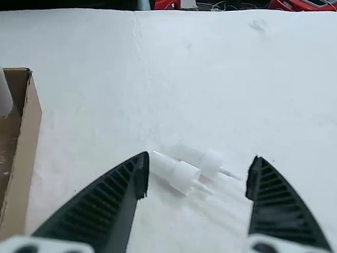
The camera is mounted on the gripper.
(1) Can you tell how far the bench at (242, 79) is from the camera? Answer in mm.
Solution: 333 millimeters
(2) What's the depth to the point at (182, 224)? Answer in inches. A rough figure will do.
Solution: 8 inches
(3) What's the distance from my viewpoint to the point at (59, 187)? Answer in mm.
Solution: 220 millimeters
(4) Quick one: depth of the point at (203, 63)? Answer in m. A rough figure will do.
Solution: 0.34 meters
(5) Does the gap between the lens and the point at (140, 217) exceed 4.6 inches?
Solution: yes
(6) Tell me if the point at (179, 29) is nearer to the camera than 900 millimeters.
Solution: yes
